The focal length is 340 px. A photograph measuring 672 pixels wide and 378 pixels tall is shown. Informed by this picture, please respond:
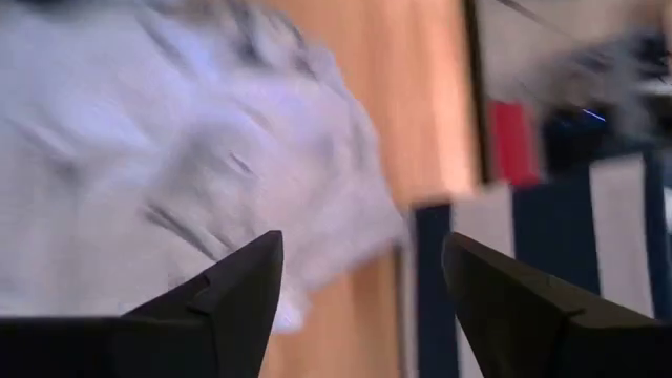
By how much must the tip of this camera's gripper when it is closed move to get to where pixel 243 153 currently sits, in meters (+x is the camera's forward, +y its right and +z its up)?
(0.166, -0.084, 0.048)

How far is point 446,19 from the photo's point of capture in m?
0.541

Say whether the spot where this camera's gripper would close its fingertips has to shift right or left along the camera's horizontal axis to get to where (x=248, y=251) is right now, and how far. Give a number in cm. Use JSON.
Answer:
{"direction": "left", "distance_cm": 3.2}

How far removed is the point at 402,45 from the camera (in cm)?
47.4

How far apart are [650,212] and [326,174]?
0.808ft

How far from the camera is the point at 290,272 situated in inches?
11.04

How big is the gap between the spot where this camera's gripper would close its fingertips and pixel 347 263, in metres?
0.246

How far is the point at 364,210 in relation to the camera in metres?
0.379

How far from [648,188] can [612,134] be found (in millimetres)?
2900

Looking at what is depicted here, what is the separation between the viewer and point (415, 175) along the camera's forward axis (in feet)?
1.525

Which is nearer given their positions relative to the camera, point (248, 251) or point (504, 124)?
point (248, 251)

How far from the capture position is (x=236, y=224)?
0.898 ft

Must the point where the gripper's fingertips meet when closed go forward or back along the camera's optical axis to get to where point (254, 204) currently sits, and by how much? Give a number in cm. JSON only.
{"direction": "forward", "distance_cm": 17.7}

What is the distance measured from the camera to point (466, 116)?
55.1cm

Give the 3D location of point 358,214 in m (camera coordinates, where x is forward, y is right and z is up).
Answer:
(0.368, 0.026, -0.026)

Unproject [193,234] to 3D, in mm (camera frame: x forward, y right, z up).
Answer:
(258, -106, -34)

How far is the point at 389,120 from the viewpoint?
1.453ft

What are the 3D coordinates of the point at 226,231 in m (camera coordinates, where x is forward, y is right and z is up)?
(0.269, -0.085, -0.033)

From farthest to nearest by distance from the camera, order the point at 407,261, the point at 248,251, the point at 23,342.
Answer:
1. the point at 407,261
2. the point at 248,251
3. the point at 23,342

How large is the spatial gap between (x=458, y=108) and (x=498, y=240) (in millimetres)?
283

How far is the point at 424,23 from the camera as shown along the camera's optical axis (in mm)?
508

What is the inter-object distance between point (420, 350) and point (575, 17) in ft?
12.047

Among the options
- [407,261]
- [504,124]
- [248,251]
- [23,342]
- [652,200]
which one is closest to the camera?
[23,342]

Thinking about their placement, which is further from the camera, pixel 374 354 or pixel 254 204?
pixel 374 354

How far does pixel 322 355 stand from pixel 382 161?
9.18 inches

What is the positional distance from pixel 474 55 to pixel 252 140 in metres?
0.466

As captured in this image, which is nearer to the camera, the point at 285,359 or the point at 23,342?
the point at 23,342
